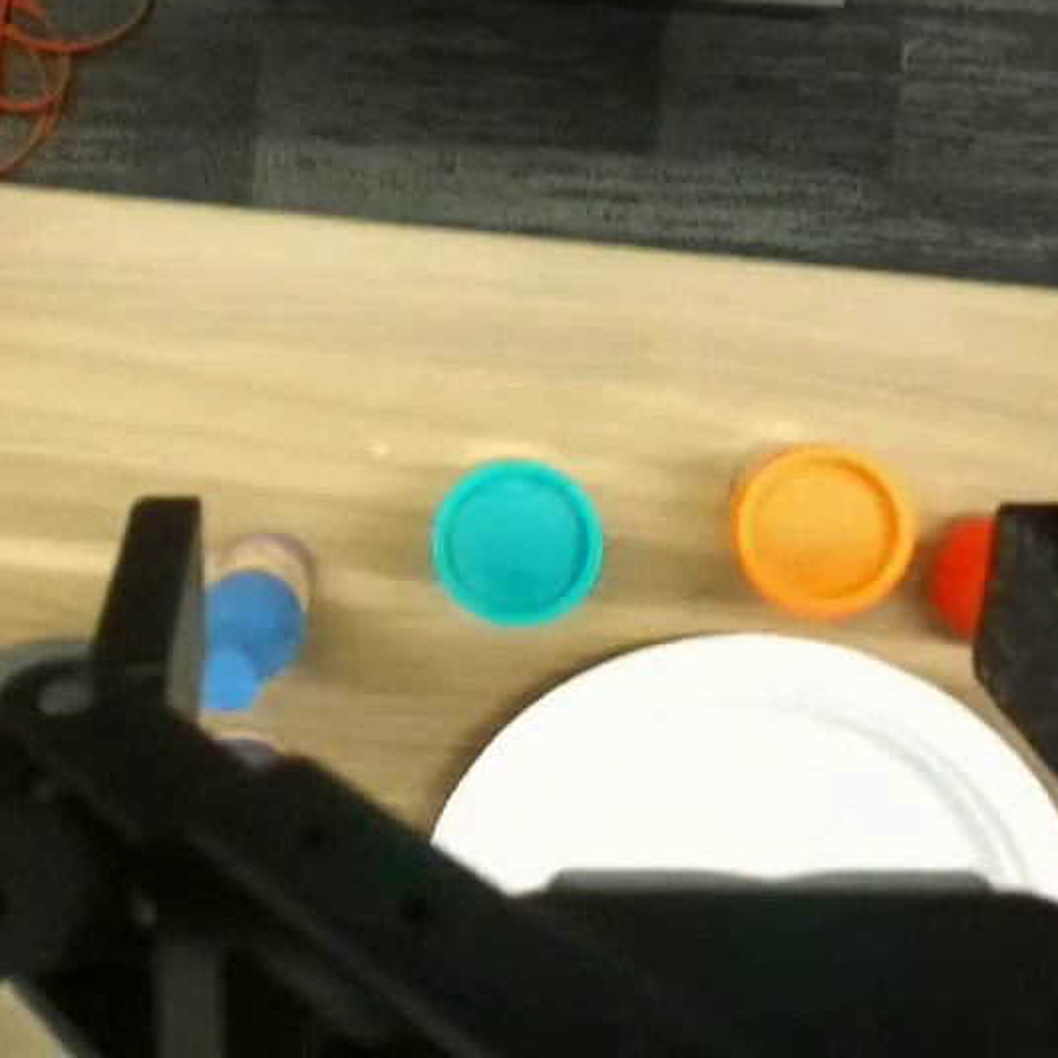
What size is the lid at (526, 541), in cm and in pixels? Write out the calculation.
True size ≈ 5.0 cm
Edges: (432, 541), (601, 541)
Size in pixels = 601 - 432 = 169 px
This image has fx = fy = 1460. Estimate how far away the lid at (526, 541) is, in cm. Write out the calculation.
Distance = focal length × true size / size in pixels = 1460 × 5.0 / 169 = 43.2 cm
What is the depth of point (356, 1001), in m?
0.079
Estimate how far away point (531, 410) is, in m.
0.486
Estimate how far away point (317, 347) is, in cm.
48.9
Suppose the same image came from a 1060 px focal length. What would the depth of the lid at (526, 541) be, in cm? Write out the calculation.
Distance = focal length × true size / size in pixels = 1060 × 5.0 / 169 = 31.4 cm
